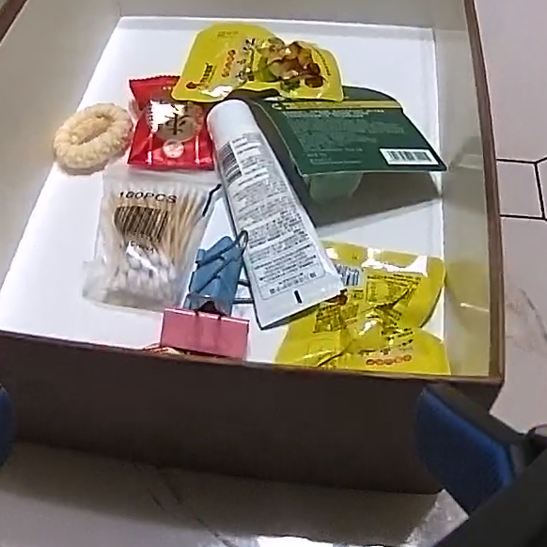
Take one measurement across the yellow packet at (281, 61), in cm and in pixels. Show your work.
Real size ≈ 10.1 cm
Opposite edges: (185, 63), (335, 61)
Apparent size = sqrt((335 - 185)^2 + (63 - 61)^2) = 150 px
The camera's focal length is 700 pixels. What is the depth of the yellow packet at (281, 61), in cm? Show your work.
Distance = focal length * real size / apparent size = 700 * 10.1 / 150 = 47.1 cm
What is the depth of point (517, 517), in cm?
7.1
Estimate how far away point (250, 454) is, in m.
0.275
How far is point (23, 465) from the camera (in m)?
0.318
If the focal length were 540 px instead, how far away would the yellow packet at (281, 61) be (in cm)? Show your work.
Distance = focal length * real size / apparent size = 540 * 10.1 / 150 = 36.4 cm
